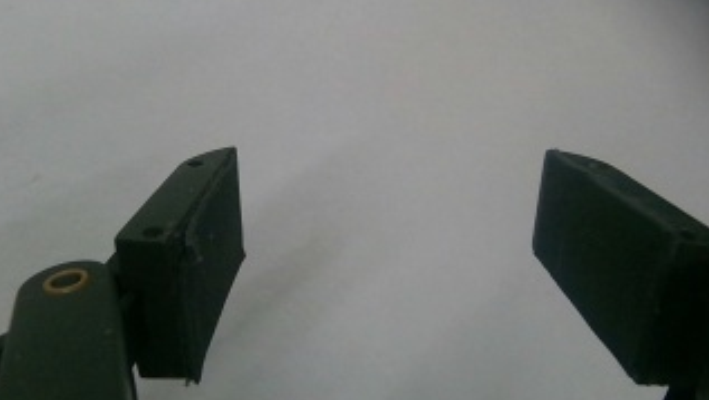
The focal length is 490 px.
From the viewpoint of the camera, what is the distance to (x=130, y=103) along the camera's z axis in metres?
0.158

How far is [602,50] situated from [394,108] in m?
0.143

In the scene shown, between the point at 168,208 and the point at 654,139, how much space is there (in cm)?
24.7

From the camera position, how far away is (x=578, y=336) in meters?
0.178

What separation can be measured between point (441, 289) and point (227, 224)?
9.5 centimetres

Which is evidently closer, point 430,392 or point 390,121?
point 430,392

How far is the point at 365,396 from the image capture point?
0.144 m

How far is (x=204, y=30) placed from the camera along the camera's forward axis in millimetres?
181

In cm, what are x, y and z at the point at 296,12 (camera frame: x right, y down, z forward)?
(-2.5, -7.9, 20.0)

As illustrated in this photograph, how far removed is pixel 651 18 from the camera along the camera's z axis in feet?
0.966

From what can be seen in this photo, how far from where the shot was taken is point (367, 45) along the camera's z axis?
8.11 inches

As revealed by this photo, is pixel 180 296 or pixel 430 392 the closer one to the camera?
pixel 180 296

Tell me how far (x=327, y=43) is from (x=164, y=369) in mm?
155

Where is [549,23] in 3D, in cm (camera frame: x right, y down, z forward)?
(10.4, -9.5, 25.7)

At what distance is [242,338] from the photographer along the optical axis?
13.9 cm

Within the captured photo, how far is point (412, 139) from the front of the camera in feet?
0.628

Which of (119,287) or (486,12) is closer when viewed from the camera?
(119,287)

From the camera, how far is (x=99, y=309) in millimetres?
63

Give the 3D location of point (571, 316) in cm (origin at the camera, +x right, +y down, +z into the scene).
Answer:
(7.9, 4.2, 18.1)

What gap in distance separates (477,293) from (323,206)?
0.202 feet

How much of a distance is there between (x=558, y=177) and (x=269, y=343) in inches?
3.55

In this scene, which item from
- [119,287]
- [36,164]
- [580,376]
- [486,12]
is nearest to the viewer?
[119,287]

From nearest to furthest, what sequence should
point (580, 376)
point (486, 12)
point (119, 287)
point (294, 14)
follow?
point (119, 287), point (580, 376), point (294, 14), point (486, 12)
